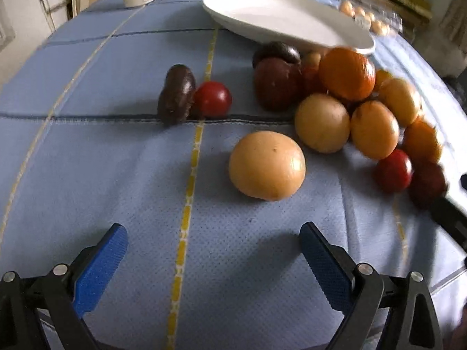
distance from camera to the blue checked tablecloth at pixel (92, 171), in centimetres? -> About 13.2 centimetres.
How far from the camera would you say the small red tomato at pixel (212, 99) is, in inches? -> About 5.6 inches.
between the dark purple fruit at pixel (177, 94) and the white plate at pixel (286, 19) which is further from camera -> The white plate.
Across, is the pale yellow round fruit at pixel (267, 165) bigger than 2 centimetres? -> Yes.
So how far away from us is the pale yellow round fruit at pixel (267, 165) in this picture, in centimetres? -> About 10.6 centimetres.
